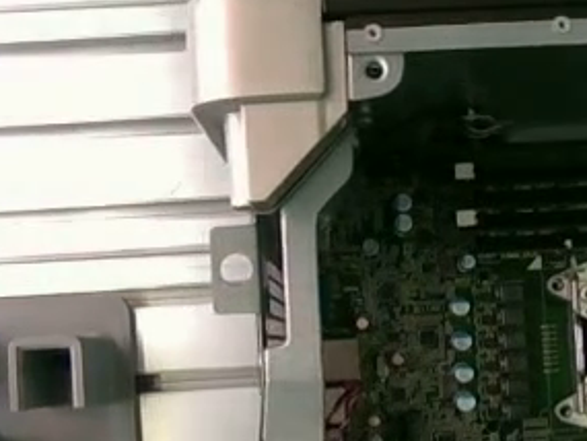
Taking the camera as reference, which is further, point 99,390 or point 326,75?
point 99,390

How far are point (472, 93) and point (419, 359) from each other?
0.123m

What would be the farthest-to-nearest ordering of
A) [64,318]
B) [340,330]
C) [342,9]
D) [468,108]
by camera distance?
[64,318], [340,330], [468,108], [342,9]

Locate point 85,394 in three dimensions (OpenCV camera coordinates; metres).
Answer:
(-0.085, 0.072, 0.338)

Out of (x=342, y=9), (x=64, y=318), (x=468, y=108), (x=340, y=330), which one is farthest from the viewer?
(x=64, y=318)

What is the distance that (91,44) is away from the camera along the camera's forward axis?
15.92 inches

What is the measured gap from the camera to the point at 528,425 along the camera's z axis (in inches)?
13.52

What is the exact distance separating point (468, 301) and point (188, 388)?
134 millimetres

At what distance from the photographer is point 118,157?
0.395 m

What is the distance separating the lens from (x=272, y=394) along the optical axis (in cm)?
21.7

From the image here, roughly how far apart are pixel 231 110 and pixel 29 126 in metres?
0.205

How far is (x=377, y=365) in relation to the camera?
0.352 m

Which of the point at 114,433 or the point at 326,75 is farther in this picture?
the point at 114,433

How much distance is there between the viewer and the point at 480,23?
218 mm

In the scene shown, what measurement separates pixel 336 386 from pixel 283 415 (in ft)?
0.383

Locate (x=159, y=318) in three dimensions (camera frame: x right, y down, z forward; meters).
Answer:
(-0.061, 0.046, 0.383)

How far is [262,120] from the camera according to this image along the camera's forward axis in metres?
0.220

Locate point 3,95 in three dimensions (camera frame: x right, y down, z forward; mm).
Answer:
(-135, -57, 404)

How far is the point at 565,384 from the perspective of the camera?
1.132ft

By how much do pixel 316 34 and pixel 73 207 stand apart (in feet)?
0.687

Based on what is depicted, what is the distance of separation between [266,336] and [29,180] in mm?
212

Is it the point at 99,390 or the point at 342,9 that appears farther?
the point at 99,390

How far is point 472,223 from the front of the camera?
0.342m
